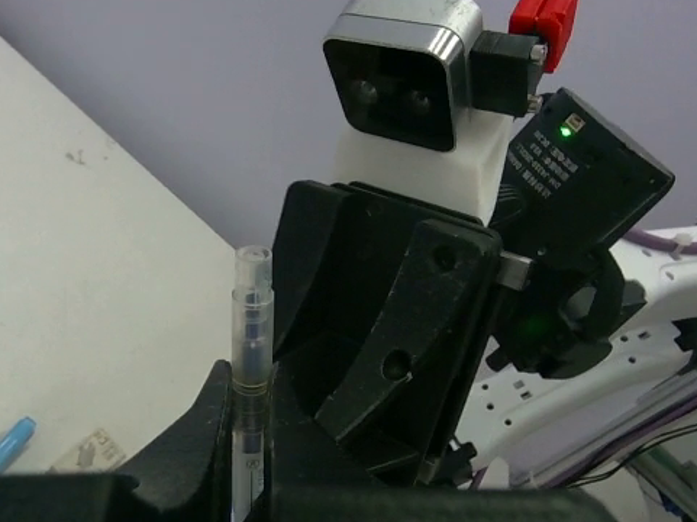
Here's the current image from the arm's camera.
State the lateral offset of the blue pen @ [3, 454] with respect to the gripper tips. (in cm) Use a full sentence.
Laterally, the blue pen @ [3, 454] lies away from the gripper tips by 17.6 centimeters left.
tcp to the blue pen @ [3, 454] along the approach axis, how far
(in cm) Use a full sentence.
The remaining forward travel before the fingers are even with the blue pen @ [3, 454] is 9.6 centimeters.
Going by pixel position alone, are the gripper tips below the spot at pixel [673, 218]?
Yes.
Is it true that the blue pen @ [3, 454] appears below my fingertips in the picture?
Yes.
